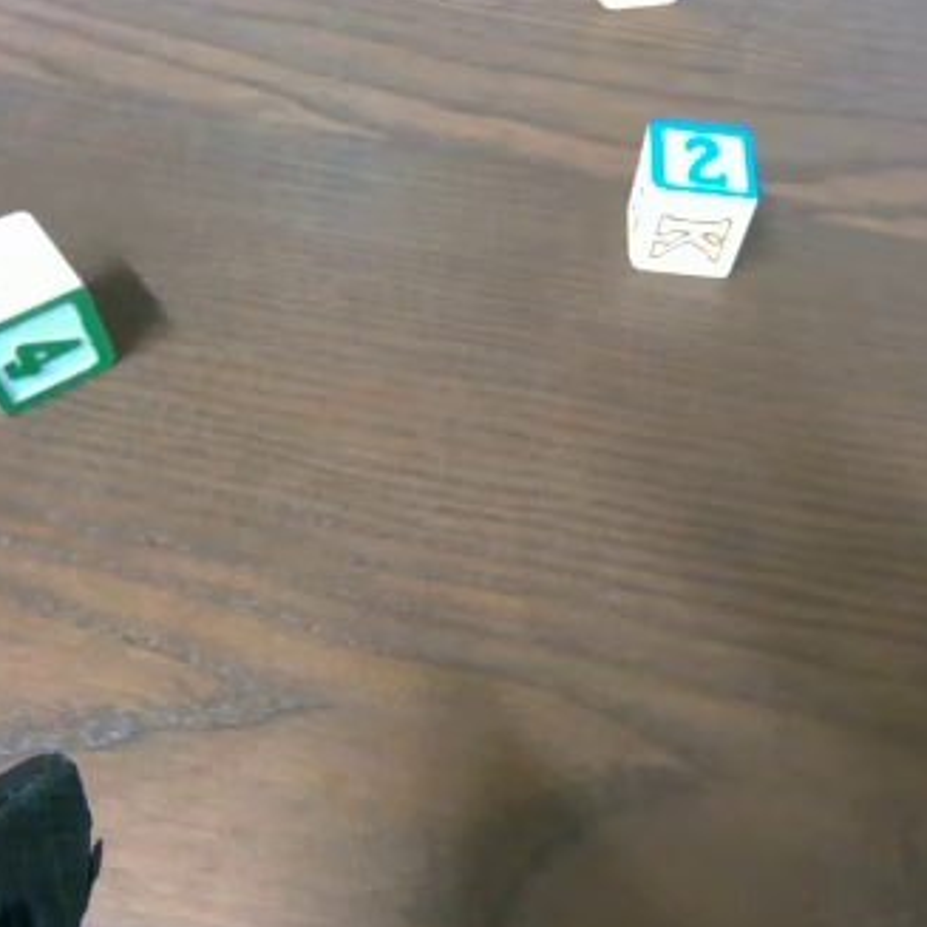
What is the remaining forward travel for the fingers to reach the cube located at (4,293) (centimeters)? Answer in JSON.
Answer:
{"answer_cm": 13.4}
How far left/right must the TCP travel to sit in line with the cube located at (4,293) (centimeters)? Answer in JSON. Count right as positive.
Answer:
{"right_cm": -11.8}
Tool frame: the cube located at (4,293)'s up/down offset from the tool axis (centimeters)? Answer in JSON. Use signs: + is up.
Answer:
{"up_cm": 2.5}
